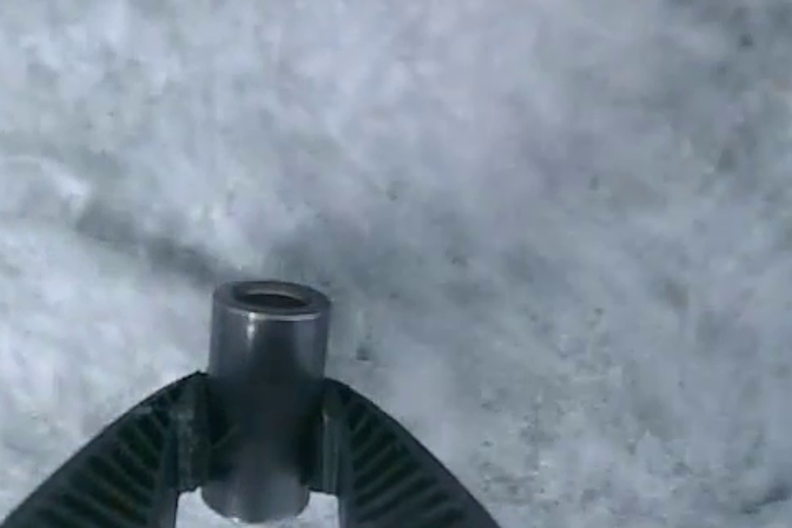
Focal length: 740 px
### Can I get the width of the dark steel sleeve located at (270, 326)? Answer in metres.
0.017 metres.

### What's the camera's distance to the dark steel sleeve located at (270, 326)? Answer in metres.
0.109 metres.

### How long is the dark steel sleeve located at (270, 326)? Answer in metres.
0.038 metres.

